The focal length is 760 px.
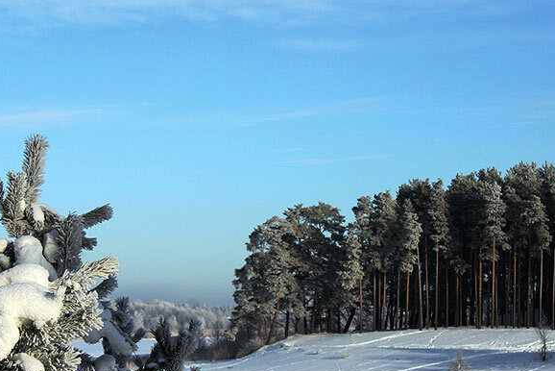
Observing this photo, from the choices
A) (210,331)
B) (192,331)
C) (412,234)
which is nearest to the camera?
(192,331)

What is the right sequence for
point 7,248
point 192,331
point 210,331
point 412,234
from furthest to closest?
point 210,331 > point 412,234 > point 192,331 > point 7,248

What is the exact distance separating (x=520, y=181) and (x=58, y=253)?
49.7 m

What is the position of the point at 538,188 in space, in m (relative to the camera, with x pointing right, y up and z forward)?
(16.00, -0.37, 49.92)

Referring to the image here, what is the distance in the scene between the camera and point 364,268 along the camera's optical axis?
53.6 meters

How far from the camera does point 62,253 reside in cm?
306

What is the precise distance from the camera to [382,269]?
52042 millimetres

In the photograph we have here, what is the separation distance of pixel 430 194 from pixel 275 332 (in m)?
14.1

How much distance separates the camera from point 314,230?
52.7 meters

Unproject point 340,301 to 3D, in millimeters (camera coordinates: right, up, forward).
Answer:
(4221, -7909, 51910)

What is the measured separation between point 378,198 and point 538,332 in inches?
579

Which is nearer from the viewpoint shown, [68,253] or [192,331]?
[68,253]

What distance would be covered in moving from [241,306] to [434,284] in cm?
1396

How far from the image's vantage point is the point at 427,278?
175 ft

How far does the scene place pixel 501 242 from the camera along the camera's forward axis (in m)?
48.7

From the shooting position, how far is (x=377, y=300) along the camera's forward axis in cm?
5377

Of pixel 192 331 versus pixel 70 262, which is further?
pixel 192 331

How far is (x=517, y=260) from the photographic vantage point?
168 ft

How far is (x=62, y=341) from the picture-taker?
7.49 ft

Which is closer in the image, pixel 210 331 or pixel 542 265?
pixel 542 265

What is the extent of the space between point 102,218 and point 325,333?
161ft

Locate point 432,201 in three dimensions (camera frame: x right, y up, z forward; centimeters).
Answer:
(1012, -117, 5212)

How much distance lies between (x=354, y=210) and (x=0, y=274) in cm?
5126
